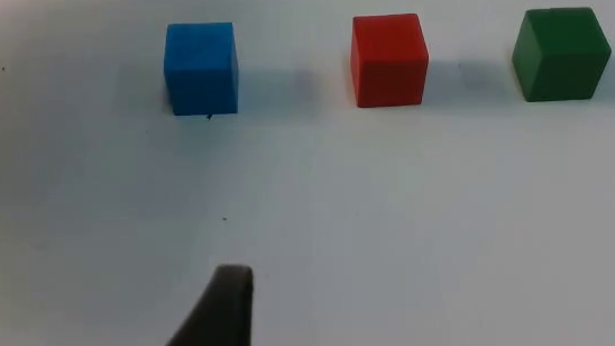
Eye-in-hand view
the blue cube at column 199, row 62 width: 5.4 centimetres
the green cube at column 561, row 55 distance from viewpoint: 48.8 centimetres
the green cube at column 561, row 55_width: 7.1 centimetres
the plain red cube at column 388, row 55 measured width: 5.7 centimetres
